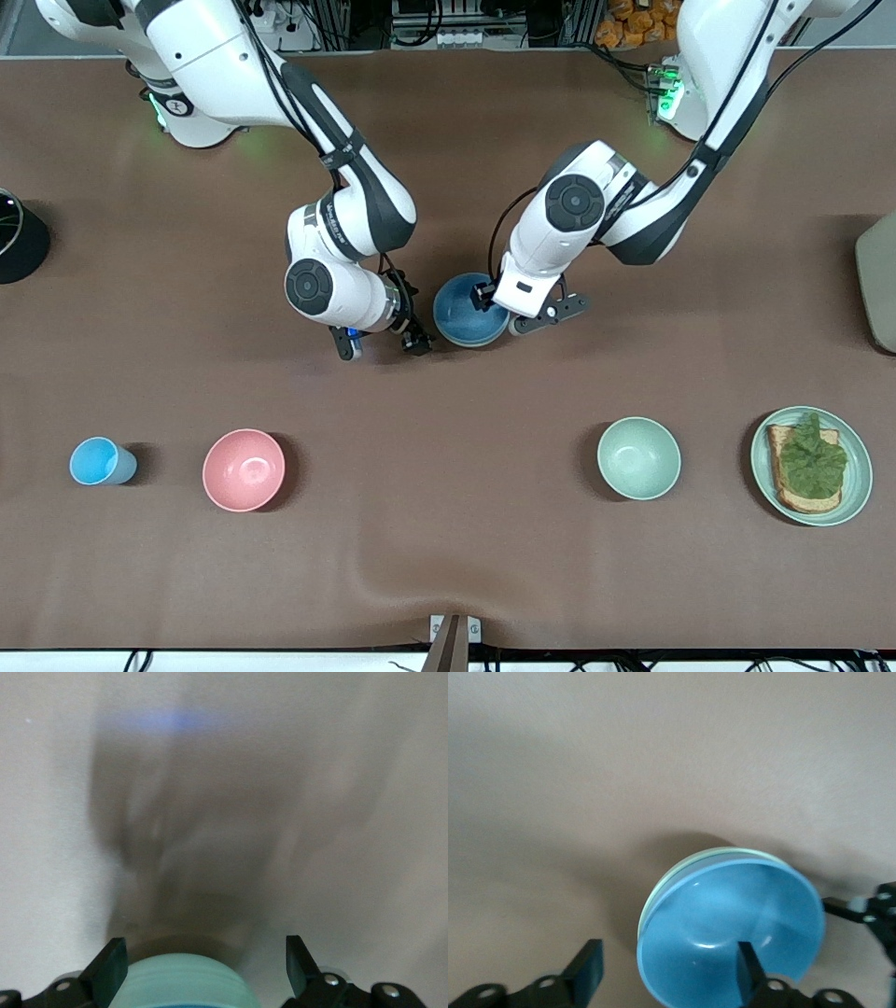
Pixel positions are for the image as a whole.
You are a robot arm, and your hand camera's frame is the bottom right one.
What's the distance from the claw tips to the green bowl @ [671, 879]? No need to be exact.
5 cm

